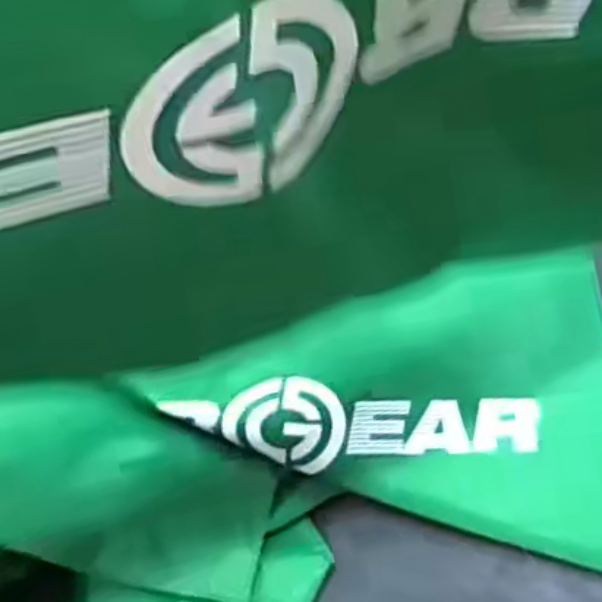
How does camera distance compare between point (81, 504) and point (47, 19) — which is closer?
point (47, 19)

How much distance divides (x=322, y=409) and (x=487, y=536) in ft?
0.417

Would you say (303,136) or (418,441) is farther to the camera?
(418,441)

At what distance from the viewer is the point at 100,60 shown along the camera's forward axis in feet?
0.689

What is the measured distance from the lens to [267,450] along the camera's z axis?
528 millimetres

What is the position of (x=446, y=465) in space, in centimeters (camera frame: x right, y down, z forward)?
(8.8, 9.9, 52.2)

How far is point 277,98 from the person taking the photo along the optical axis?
0.804 ft

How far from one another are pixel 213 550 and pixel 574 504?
21.2 cm

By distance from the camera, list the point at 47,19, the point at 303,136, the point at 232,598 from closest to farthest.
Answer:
the point at 47,19 → the point at 303,136 → the point at 232,598

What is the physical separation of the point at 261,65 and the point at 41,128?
5.5 cm

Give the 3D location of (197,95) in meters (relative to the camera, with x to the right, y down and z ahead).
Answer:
(-0.025, -0.051, 0.227)

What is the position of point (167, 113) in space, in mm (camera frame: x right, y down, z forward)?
(-33, -47, 228)

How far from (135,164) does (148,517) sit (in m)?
0.313

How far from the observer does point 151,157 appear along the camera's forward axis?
0.777 feet

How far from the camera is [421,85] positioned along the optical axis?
32.5 centimetres

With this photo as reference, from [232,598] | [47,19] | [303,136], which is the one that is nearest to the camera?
[47,19]

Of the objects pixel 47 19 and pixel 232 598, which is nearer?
pixel 47 19

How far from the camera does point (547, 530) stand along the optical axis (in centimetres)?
51.1

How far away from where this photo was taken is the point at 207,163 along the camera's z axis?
247 mm

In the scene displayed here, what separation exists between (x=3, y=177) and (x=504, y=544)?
39.6cm

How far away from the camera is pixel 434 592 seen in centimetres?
51.7

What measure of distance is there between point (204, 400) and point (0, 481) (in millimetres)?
118

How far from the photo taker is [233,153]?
249 mm
